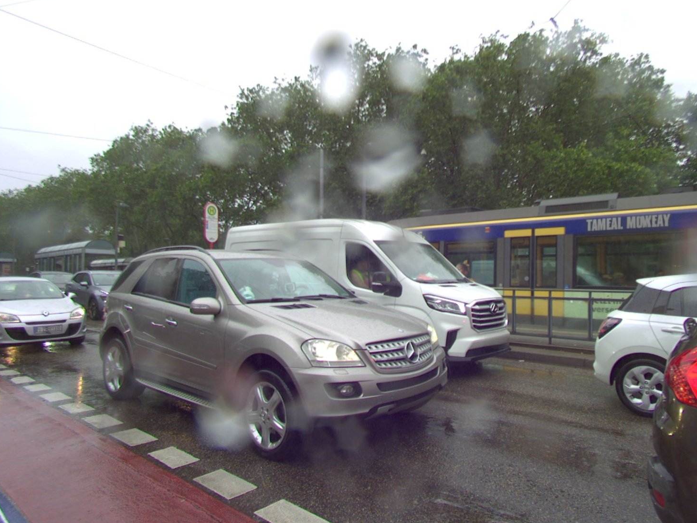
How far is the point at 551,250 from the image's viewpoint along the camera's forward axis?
1133 cm

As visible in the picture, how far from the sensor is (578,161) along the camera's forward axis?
2946 cm

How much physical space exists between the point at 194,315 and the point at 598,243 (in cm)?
932

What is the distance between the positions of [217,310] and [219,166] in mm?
43623

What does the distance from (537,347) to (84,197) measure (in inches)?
2635

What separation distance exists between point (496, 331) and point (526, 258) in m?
5.65

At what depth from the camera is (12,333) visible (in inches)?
361

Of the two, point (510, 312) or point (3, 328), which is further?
point (3, 328)

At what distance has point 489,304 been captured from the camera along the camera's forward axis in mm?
6743

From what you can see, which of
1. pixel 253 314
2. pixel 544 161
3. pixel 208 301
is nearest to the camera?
pixel 253 314

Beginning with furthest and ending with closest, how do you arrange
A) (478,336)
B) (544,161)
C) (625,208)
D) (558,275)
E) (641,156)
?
(544,161) → (641,156) → (558,275) → (625,208) → (478,336)

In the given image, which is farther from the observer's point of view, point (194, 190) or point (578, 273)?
point (194, 190)

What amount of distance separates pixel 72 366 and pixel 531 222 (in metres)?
10.3

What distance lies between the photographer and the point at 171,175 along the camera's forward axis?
5375 centimetres

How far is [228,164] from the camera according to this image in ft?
152

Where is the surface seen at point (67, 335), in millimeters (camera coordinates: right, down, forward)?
(-5607, 1438, 9789)

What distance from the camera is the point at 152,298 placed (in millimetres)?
5348

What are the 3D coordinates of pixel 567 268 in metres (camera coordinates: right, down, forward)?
(5.18, 0.17, 11.01)

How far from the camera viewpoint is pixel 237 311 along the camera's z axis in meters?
4.26

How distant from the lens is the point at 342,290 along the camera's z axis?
5.52 m

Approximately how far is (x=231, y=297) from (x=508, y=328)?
4.40 meters

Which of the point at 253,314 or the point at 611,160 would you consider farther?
the point at 611,160

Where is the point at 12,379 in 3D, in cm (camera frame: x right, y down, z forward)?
(-623, 213, 913)
